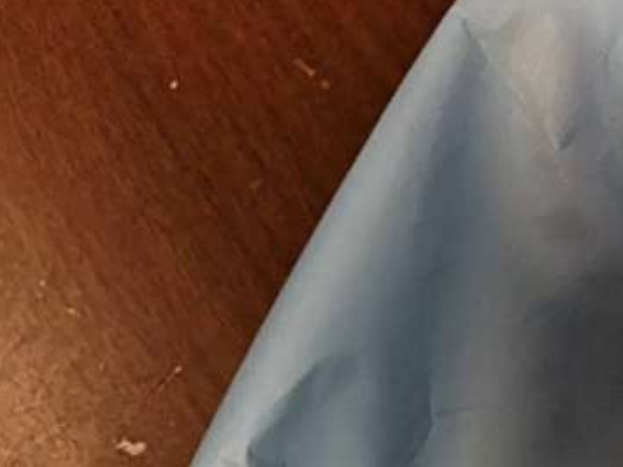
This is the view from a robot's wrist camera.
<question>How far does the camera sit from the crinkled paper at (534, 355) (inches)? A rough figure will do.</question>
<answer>Approximately 4in.</answer>
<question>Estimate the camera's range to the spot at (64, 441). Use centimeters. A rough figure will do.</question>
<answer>That's 9cm.</answer>
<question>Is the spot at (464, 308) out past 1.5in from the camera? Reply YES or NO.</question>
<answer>YES</answer>
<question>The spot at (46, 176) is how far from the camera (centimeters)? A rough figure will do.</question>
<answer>Around 9cm.</answer>
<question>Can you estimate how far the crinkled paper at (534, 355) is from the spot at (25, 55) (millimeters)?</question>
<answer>My estimate is 101mm.</answer>
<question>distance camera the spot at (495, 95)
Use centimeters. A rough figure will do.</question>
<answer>About 9cm from the camera.</answer>
